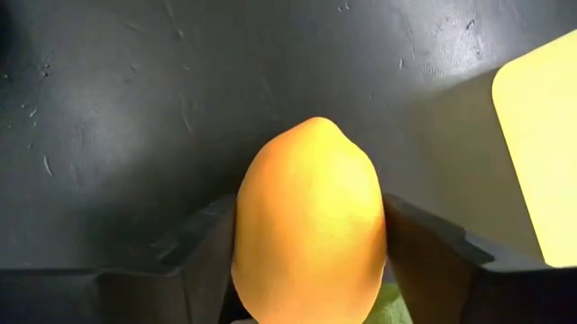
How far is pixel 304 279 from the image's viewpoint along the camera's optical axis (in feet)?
0.27

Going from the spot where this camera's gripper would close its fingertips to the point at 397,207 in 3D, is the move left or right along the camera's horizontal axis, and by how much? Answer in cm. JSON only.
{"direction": "right", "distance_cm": 2.4}

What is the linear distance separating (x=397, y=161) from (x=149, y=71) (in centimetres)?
12.3

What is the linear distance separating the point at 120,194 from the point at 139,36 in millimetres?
66

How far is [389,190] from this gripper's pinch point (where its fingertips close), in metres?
0.06

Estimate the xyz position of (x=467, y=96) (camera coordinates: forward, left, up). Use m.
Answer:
(0.165, -0.102, 0.036)

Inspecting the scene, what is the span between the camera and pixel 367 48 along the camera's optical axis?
0.490 feet

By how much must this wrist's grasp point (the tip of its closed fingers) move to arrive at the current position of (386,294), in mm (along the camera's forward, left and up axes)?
(7, -29, -35)

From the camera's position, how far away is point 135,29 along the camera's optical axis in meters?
0.12

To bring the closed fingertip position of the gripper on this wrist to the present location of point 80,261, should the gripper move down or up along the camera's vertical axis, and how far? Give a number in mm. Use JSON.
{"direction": "down", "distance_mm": 21}

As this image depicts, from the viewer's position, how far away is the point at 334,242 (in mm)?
84

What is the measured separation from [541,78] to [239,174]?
0.15m

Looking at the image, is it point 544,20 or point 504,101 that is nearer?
point 504,101

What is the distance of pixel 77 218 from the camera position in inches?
4.41

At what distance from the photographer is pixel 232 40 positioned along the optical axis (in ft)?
0.43

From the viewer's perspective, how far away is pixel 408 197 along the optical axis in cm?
15.1

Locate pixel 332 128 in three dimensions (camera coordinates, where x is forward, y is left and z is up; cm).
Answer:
(10.3, -1.6, 1.1)

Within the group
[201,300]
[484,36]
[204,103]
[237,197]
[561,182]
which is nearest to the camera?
[201,300]

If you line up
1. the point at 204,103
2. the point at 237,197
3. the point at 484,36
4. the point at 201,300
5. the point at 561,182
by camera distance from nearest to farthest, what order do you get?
the point at 201,300, the point at 237,197, the point at 204,103, the point at 561,182, the point at 484,36

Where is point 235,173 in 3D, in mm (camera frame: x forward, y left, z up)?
(129, 23, -6)

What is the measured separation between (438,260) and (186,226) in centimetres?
6.5

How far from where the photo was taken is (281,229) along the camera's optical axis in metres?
0.09

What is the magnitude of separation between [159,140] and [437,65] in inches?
5.85

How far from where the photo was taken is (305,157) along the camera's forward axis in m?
0.09

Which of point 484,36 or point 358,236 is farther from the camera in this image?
point 484,36

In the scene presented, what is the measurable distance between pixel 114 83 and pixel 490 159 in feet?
0.64
